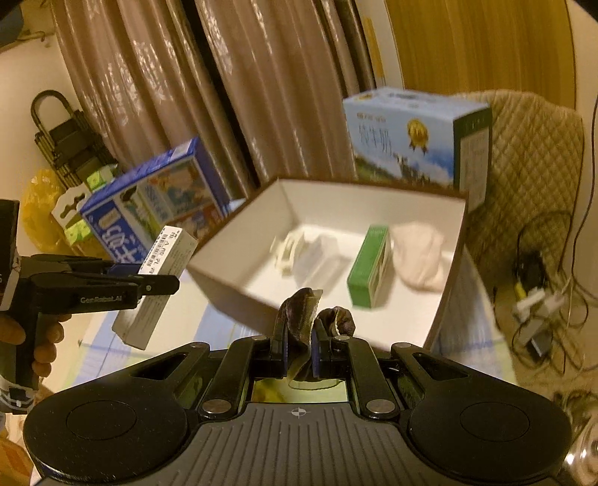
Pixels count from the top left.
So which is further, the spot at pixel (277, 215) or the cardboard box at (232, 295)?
spot at pixel (277, 215)
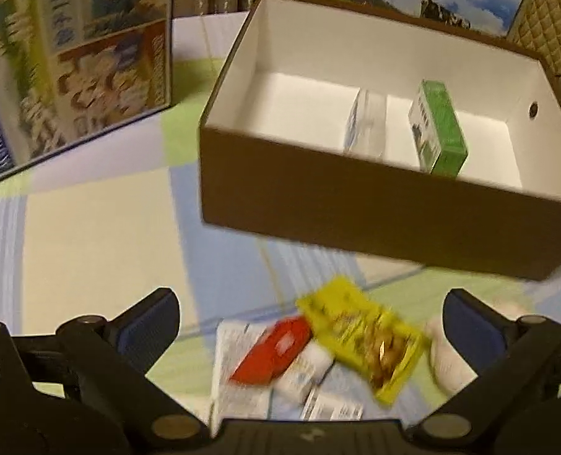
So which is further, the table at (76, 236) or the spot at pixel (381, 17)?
spot at pixel (381, 17)
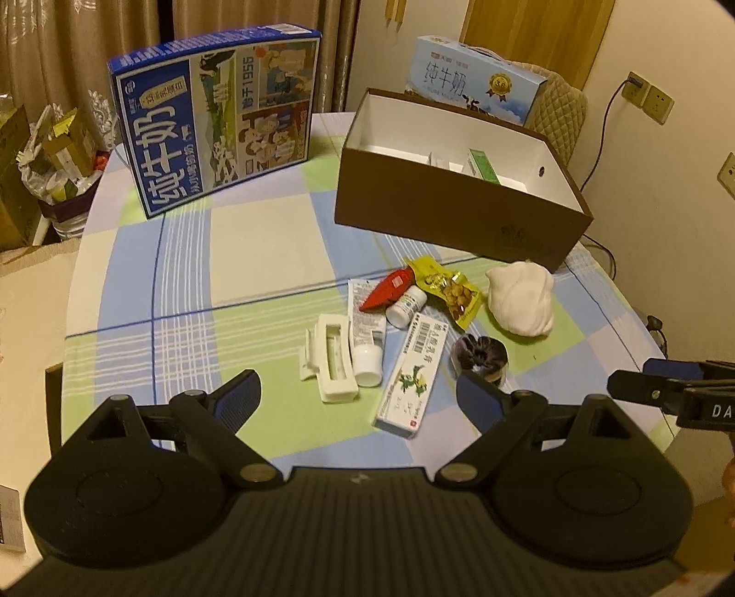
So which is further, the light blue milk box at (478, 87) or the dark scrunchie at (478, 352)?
light blue milk box
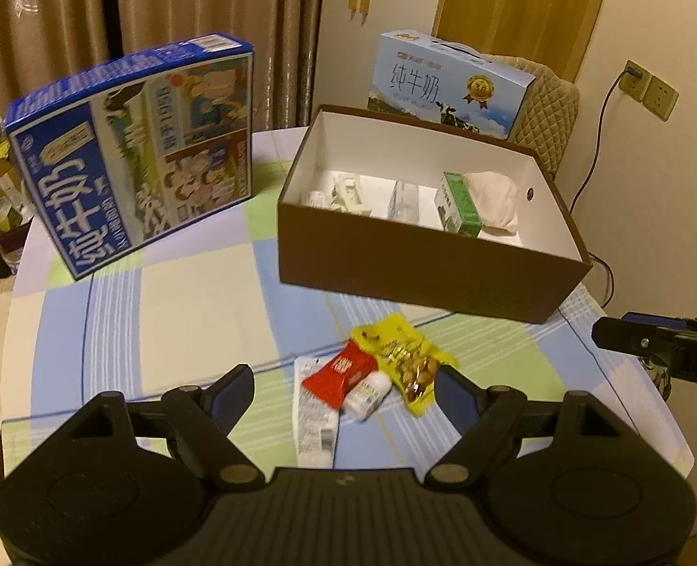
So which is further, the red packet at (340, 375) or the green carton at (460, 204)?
green carton
